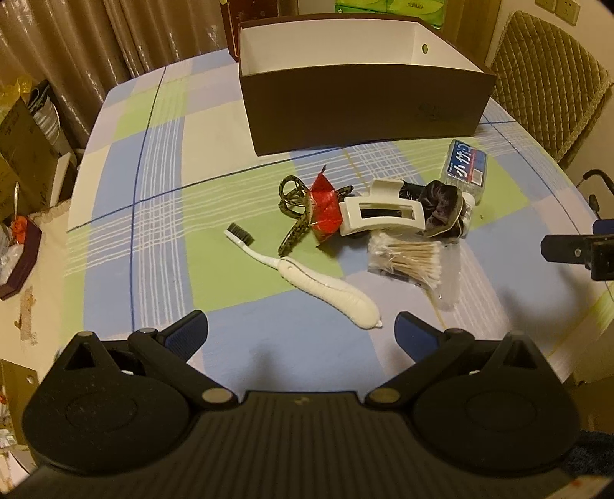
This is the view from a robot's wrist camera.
Prompt: The surface at 382,16 is how far from the camera? No need to be exact. Tell me briefly.
Response: Close to 0.39 meters.

Prompt: Tell me the distance between the camera and the surface at 391,13. No need to be exact. Tell me briefly.
Response: Around 0.48 meters.

Prompt: What's the camera's distance to the surface at 140,50? No need to be exact. Tell me briefly.
Response: I'd estimate 1.00 meters.

Prompt: What is the true 3D distance from the surface at 225,270 to the surface at 391,13? No need to be exact. Tell me briefly.
Response: Estimated: 0.66 meters.

Prompt: I want to know how far the surface at 225,270 is from the camera. No need to be exact. Tell me briefly.
Response: Roughly 0.28 meters from the viewpoint.

Prompt: Estimate the distance between the camera and the surface at 162,265. No need to be exact. Tell me briefly.
Response: The camera is 0.29 meters from the surface at 162,265.

